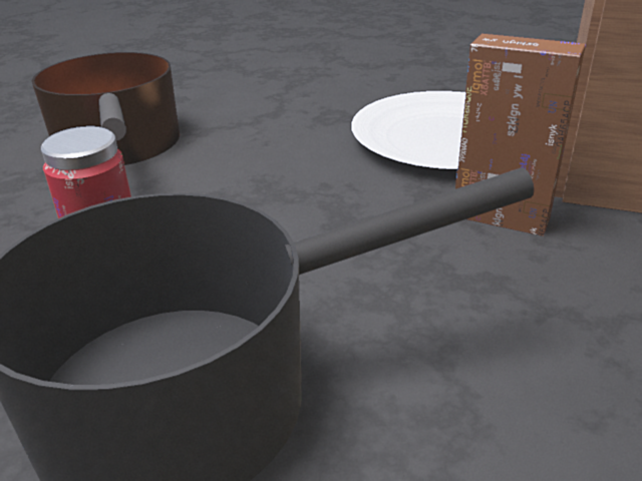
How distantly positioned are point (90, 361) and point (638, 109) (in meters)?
0.541

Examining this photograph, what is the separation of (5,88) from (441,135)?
2.381 ft

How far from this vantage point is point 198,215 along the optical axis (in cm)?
47.8

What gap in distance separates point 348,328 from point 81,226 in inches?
8.74

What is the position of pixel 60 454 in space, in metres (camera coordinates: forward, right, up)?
(0.345, -0.145, -0.119)

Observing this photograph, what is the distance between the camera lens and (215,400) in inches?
13.23

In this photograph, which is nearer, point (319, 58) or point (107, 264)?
point (107, 264)

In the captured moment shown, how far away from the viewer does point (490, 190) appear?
0.417 m

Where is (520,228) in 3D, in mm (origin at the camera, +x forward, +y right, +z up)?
(624, 200, 12)

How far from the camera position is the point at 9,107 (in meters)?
0.957

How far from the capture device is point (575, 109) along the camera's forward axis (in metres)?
0.626

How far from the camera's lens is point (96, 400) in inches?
12.24

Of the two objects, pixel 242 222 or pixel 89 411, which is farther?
pixel 242 222

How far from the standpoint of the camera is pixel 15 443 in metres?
0.422

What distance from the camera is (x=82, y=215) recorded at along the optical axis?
17.91 inches

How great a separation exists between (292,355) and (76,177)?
25.4cm

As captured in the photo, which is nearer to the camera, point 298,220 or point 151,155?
point 298,220
